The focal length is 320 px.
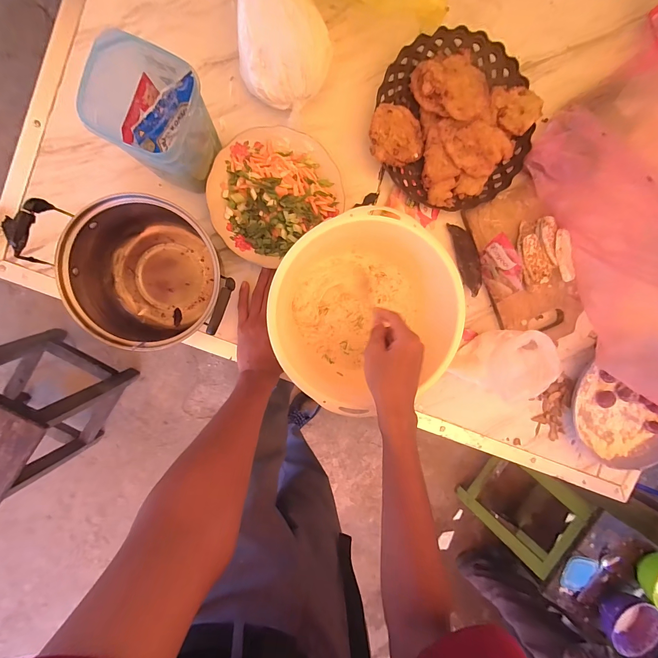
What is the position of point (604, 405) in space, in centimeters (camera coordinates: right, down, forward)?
(46.3, 12.9, 54.3)

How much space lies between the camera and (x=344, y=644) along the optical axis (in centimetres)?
41.9

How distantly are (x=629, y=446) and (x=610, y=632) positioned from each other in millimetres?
793

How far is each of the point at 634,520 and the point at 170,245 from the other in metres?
1.741

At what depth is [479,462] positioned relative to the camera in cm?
141.6

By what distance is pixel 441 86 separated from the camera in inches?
16.57

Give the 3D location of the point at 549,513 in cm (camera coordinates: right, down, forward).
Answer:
(95.7, 80.1, 140.4)

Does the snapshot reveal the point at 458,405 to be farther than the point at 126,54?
Yes

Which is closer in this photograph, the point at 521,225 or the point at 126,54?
the point at 126,54

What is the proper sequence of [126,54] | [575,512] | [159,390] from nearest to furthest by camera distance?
[126,54] < [575,512] < [159,390]

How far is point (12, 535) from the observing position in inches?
47.00

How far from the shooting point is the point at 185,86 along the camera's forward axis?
30.7cm

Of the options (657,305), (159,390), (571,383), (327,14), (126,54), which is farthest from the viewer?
(159,390)

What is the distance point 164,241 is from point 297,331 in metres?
0.231

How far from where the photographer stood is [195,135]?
35.9cm

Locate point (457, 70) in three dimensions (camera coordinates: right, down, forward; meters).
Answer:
(0.170, -0.341, 0.428)

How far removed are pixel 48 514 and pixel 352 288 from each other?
1.504 meters

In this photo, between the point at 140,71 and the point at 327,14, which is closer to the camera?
the point at 140,71

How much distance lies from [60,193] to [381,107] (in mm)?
461

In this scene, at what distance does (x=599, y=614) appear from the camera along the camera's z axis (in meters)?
0.940

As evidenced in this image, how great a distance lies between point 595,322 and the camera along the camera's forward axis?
49.3 centimetres

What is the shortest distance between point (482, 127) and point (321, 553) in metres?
0.700

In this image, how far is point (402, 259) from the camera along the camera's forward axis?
486mm
